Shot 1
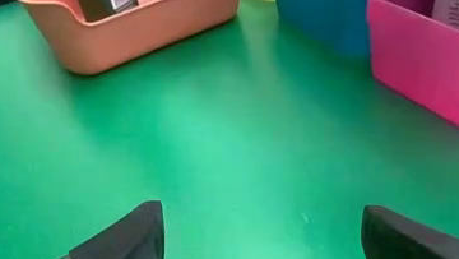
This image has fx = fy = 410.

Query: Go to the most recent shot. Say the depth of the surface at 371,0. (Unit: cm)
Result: 28.0 cm.
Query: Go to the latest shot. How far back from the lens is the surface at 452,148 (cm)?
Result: 26.0 cm.
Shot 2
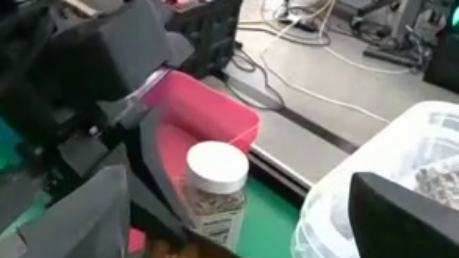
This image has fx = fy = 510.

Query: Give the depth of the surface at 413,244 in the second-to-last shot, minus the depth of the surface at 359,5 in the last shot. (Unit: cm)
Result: -316.9 cm.
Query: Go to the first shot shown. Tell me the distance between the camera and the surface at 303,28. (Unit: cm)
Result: 38.2 cm.
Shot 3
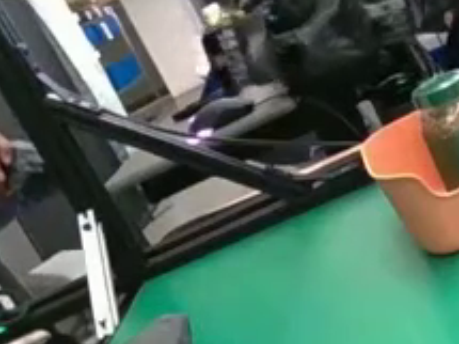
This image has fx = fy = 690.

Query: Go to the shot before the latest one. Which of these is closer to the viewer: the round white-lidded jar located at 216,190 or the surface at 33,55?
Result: The surface at 33,55.
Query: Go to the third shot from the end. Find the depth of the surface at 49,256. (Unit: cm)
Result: 23.5 cm.
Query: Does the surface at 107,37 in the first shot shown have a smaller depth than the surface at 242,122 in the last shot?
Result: Yep.
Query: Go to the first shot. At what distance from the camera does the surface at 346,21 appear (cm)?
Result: 32.7 cm.
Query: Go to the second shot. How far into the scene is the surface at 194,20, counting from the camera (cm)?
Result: 215.0 cm.
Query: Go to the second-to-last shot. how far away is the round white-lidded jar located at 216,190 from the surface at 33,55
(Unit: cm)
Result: 16.4 cm.
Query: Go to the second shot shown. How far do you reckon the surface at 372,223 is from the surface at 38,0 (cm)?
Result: 21.8 cm.
